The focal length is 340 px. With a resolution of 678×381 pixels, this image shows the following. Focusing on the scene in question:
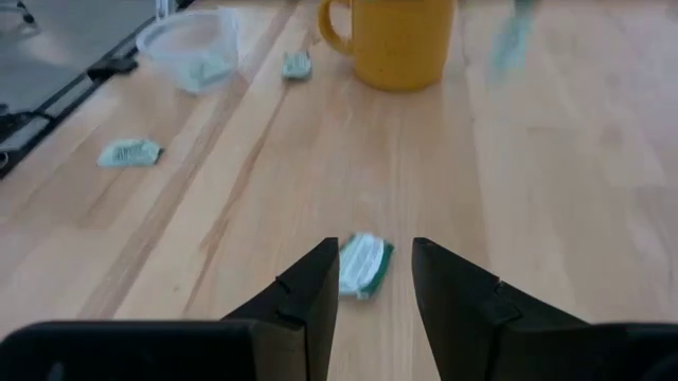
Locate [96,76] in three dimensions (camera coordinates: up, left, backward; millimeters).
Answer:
(145, 301, -423)

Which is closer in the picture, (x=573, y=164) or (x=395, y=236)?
(x=395, y=236)

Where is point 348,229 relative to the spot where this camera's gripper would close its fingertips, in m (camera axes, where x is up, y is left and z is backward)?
(-0.007, 0.005, -0.140)

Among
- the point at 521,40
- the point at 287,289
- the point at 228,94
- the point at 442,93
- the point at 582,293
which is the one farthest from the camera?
the point at 521,40

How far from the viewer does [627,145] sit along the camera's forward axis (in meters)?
0.281

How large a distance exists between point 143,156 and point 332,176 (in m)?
0.174

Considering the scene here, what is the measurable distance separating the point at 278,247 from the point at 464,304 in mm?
186

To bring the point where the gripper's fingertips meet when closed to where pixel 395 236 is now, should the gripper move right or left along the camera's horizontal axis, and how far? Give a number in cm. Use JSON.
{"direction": "right", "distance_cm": 2.8}

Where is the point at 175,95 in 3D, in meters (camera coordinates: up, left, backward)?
(0.109, 0.183, -0.381)

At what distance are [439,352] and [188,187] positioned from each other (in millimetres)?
257

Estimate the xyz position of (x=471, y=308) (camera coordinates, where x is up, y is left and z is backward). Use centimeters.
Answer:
(-2.2, -2.6, -6.7)

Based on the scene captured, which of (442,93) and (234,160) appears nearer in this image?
(234,160)

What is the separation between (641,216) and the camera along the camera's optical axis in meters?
0.236

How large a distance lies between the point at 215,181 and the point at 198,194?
0.69 inches

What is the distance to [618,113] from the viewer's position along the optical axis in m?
0.307

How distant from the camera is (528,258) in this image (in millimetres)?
222

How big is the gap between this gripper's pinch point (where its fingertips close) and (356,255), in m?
0.119

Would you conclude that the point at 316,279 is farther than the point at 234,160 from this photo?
No

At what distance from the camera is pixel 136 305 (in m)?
0.222

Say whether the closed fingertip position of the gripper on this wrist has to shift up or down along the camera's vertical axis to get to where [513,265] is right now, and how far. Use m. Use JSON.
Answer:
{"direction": "down", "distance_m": 0.027}

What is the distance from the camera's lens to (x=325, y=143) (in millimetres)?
311

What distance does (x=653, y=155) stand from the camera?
272mm

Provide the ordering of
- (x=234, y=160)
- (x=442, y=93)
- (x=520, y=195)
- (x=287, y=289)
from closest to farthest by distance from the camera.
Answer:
1. (x=287, y=289)
2. (x=520, y=195)
3. (x=234, y=160)
4. (x=442, y=93)

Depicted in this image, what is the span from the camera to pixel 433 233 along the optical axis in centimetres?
24.0

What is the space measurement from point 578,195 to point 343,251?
0.587ft

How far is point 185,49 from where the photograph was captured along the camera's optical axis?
388 millimetres

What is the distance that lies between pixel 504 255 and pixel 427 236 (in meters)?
0.051
